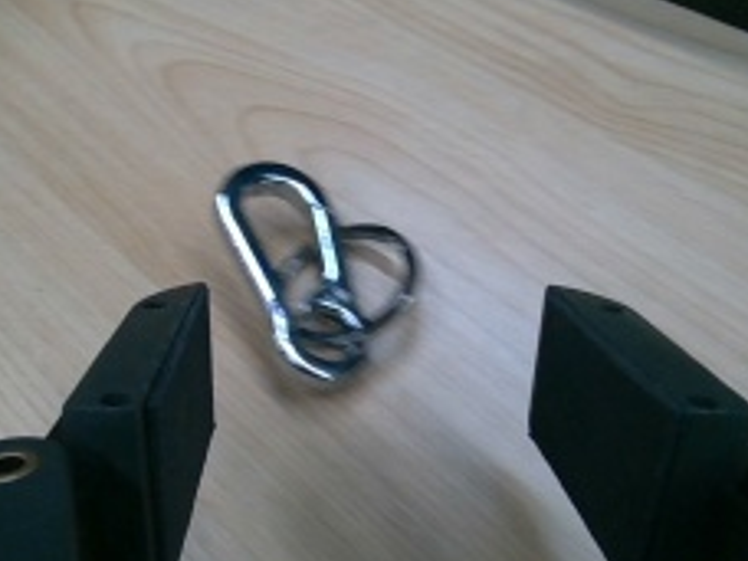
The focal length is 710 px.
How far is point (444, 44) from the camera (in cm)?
17.8
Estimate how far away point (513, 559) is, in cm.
11.2
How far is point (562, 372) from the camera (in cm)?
9.3
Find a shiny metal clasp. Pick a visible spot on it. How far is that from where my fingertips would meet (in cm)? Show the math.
Where the fingertips would meet: pixel (372, 369), depth ~ 11.2 cm
Shiny metal clasp: pixel (319, 326), depth ~ 13.2 cm
Ahead = object depth - fingertip depth = 13.2 - 11.2 = 2.0 cm
Right of the fingertips ~ -0.8 cm
Down from the fingertips ~ -0.6 cm
Straight-line distance = sqrt(ahead**2 + right**2 + down**2) = sqrt(2.0**2 + (-0.8)**2 + (-0.6)**2) = 2.2 cm
